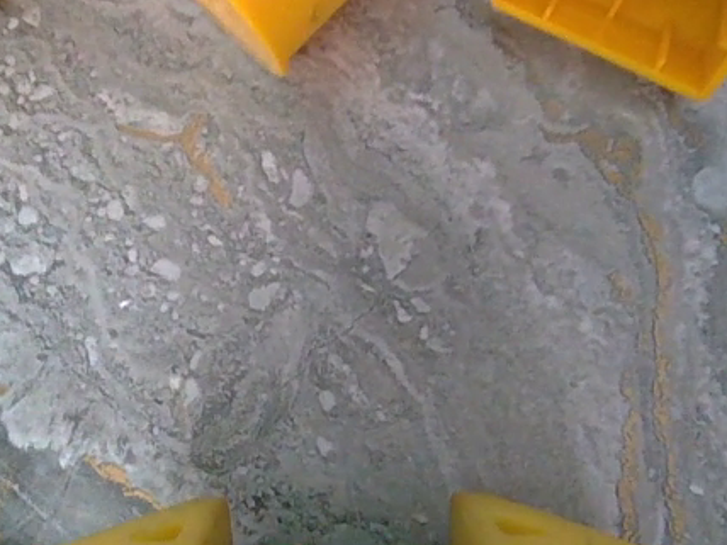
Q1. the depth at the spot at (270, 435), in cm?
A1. About 9.9 cm

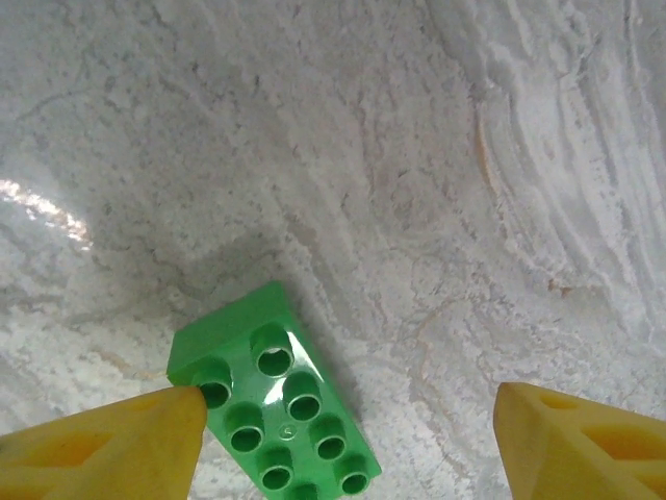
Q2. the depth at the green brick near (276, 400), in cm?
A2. About 10.4 cm

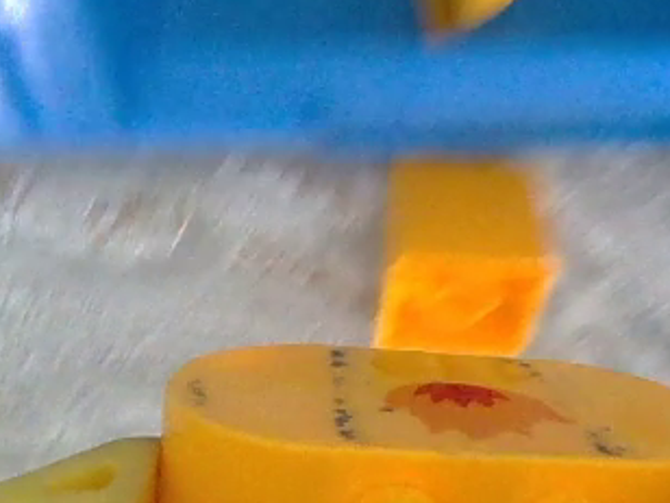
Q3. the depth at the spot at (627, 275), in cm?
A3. About 19.6 cm

